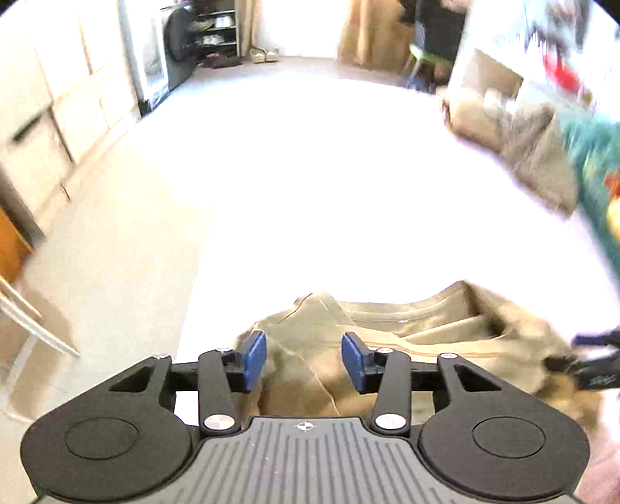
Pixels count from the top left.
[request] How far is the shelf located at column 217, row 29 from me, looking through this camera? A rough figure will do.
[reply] 197 centimetres
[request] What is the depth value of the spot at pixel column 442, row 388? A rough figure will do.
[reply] 7 centimetres
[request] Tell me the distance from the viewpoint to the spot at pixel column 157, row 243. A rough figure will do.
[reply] 93 centimetres
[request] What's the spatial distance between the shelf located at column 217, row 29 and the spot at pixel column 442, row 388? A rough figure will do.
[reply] 312 centimetres
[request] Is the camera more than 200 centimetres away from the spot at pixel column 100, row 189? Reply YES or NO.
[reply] NO
